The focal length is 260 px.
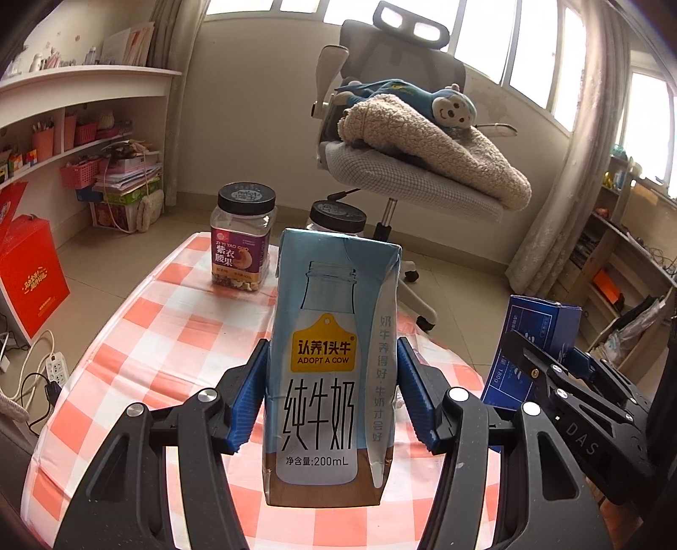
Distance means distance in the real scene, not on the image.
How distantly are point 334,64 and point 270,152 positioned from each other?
27.55 inches

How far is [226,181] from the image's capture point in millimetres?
1171

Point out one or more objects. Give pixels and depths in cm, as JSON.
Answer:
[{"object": "checked desk", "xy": [169, 330], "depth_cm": 32.8}, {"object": "labelled nut jar", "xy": [243, 248], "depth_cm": 38.7}, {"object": "upright light-blue milk carton", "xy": [332, 364], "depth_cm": 9.5}]

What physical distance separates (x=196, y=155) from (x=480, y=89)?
1468mm

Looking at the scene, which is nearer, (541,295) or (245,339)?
(245,339)

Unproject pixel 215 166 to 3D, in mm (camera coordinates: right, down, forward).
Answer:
(-590, -566, 1120)

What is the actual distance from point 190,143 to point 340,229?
3.738ft

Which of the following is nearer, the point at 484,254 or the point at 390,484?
the point at 390,484

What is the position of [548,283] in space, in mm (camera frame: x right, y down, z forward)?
(1263, 18, 1149)

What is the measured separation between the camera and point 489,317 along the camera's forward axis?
40.86 inches

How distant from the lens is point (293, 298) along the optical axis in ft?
0.317

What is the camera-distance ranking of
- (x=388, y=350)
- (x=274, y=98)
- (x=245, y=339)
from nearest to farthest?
(x=388, y=350)
(x=245, y=339)
(x=274, y=98)

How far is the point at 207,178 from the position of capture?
1152 millimetres

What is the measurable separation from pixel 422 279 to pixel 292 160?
83.0 cm

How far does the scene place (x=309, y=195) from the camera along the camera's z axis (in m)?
1.235

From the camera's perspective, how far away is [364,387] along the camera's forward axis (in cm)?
9.6

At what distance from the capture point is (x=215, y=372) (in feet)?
0.979

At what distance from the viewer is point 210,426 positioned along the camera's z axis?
0.063m
